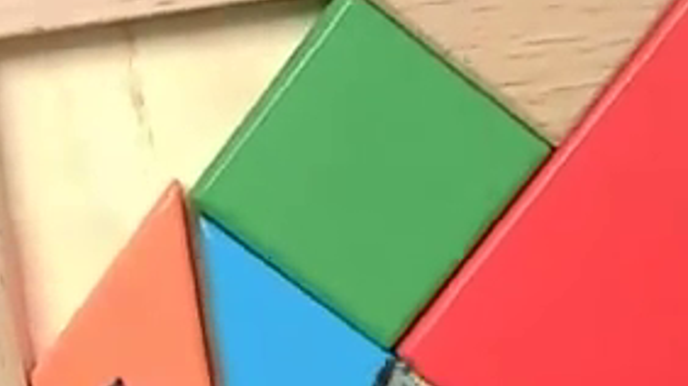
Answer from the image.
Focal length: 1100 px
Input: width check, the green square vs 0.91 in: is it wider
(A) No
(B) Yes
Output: (B)
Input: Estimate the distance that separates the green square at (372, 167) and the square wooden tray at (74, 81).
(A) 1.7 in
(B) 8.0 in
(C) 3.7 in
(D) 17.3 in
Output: (A)
